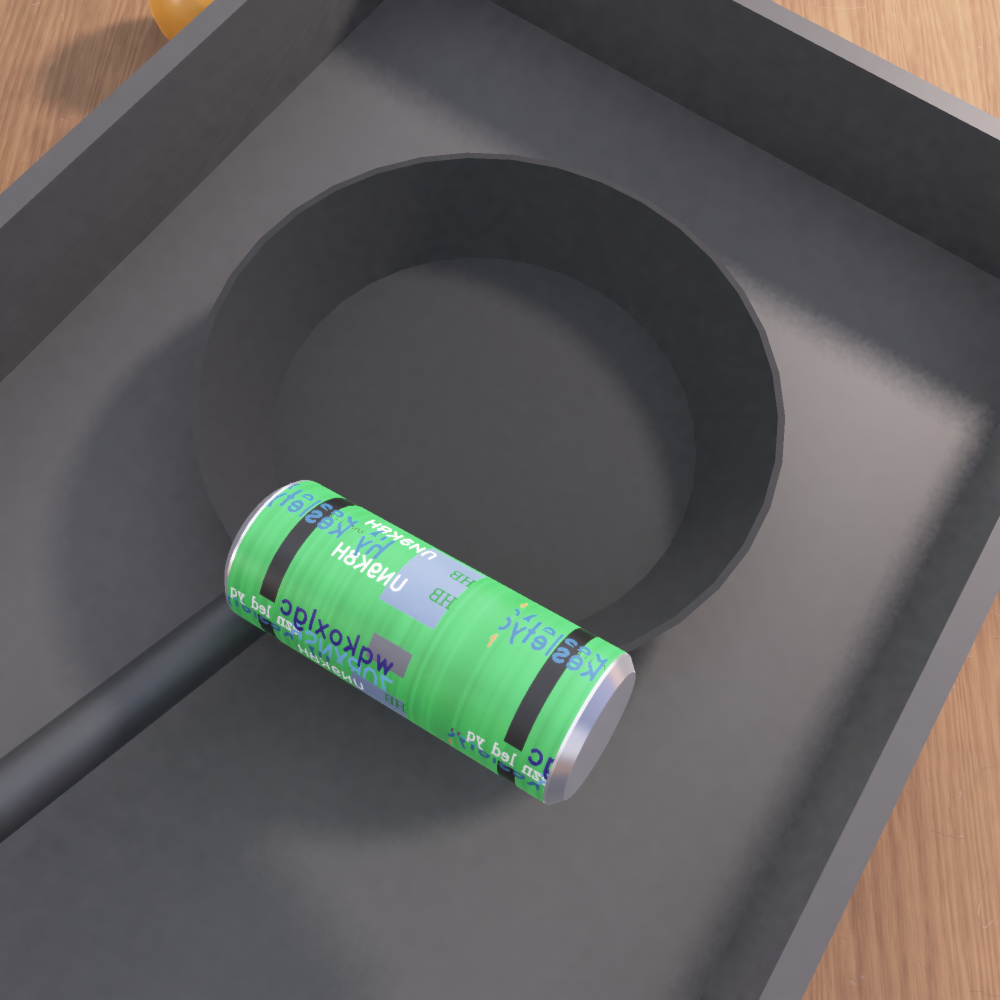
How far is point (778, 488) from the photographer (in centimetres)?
49.0

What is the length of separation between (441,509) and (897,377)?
0.738ft

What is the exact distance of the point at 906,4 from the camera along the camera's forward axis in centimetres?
62.1

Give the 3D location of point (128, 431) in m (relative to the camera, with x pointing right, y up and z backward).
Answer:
(-0.160, 0.030, -0.477)

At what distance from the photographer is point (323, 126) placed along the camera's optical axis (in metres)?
0.551

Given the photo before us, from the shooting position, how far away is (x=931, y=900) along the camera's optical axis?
427 millimetres

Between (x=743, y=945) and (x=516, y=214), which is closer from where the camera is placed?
(x=743, y=945)

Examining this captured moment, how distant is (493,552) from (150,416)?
0.528ft

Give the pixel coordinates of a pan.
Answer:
(470, 411)

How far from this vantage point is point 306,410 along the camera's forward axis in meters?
0.483

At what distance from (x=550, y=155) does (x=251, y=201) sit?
14.9cm

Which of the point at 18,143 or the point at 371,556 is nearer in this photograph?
the point at 371,556

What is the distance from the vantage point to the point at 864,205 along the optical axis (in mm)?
558

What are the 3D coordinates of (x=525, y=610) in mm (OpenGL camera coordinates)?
(8, -35, -347)

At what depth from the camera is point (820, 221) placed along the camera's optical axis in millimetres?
551

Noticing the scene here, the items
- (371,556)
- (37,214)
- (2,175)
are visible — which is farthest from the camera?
(2,175)

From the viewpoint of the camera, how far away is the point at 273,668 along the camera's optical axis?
0.440m

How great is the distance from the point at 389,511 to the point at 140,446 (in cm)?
11.1
